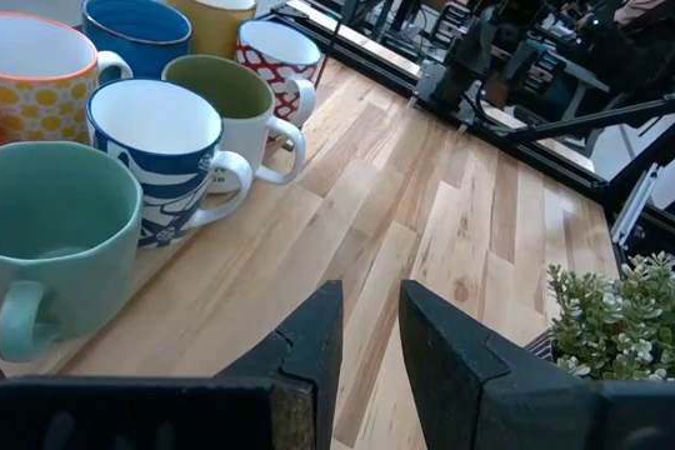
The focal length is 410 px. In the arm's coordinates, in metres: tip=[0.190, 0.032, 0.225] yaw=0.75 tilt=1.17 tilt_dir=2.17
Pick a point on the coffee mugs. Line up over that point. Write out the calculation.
Coffee mugs: pixel (156, 131)
Going straight down, the gripper lands: below the image
Offset right in the image ≈ -0.105 m
Offset up in the image ≈ 0.163 m
Image right, in the arm's axes = (cos(yaw), sin(yaw)) = (cos(0.75), sin(0.75)) = (0.732, 0.682)
Image up, in the arm's axes = (-sin(yaw), cos(yaw)) = (-0.682, 0.732)
Move = offset right * image right + offset up * image up = -0.105 * (0.732, 0.682) + 0.163 * (-0.682, 0.732) = (-0.188, 0.048) m
Target = tip + move = (0.190, 0.032) + (-0.188, 0.048) = (0.002, 0.080) m
Length of the move = sqrt((-0.188)^2 + 0.048^2) = 0.194 m
Lined up before the move (within 0.02 m)? 0.194 >= 0.02, so no
